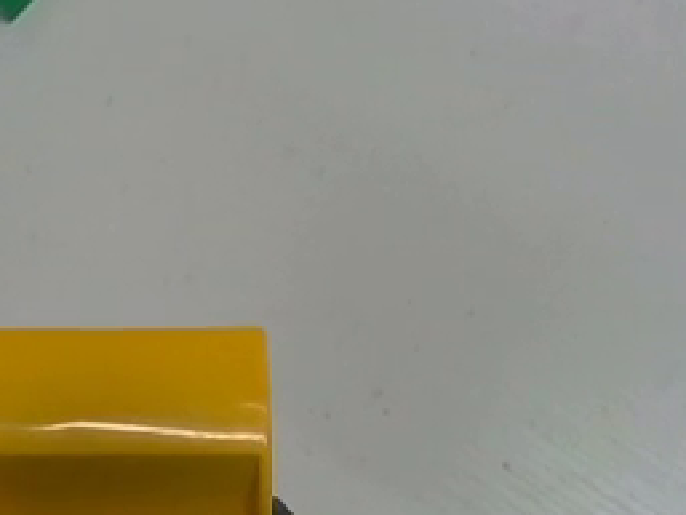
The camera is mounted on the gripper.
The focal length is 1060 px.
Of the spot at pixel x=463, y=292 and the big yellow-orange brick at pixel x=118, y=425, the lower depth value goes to the big yellow-orange brick at pixel x=118, y=425.
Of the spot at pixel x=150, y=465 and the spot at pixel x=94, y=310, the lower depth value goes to the spot at pixel x=150, y=465.
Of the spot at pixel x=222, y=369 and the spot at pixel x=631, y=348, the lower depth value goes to the spot at pixel x=222, y=369.
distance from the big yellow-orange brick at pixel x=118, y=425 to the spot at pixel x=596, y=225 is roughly 31.9 centimeters
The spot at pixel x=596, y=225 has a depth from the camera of 40.2 centimeters.
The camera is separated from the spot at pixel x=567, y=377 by 38.1 centimeters.
